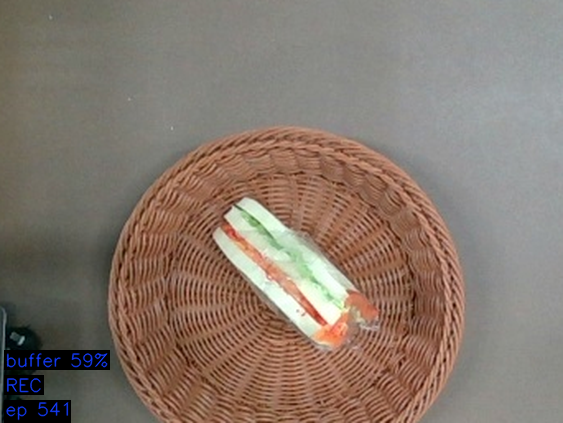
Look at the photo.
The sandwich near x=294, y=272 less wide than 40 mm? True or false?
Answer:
false
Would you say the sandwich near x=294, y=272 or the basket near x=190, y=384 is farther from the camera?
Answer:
The basket is more distant.
